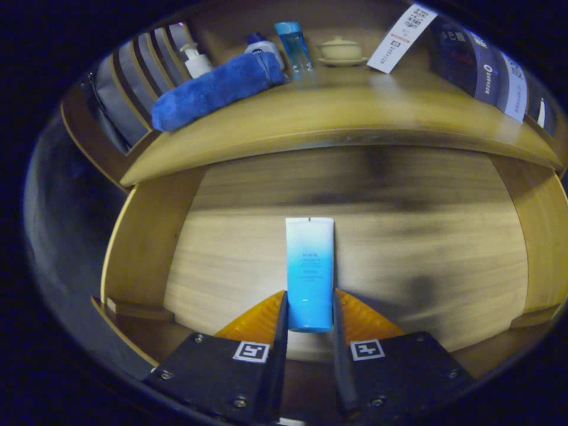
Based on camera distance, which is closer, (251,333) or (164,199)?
(251,333)

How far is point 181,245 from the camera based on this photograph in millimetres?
259

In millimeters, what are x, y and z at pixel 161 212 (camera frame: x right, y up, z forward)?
(-175, 3, 236)

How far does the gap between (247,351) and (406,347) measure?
0.221 feet

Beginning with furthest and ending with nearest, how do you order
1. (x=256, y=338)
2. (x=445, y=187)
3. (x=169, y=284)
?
(x=169, y=284) → (x=445, y=187) → (x=256, y=338)

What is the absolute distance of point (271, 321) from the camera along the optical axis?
3.82 inches

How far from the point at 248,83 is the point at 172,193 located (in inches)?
7.82

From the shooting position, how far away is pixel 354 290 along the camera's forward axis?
0.526ft

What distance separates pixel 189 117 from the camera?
0.19 meters

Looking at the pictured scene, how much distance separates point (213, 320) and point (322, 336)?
129 millimetres

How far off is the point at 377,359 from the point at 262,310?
8.1 centimetres

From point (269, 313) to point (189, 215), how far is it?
0.23m

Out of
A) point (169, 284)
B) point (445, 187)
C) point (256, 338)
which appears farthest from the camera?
point (169, 284)

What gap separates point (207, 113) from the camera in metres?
0.20

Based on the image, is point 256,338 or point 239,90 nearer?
point 256,338

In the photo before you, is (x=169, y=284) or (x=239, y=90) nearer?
(x=239, y=90)

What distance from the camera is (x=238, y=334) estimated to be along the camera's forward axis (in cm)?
8.0

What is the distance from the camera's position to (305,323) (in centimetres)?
11.3

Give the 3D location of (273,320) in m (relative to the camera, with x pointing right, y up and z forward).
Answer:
(-0.008, -0.072, 0.097)

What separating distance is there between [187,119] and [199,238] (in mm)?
182

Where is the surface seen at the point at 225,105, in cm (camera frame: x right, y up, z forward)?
(-7.7, 15.1, 19.6)

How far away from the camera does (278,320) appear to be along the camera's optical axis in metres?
0.10

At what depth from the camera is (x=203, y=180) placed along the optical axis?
0.32 meters
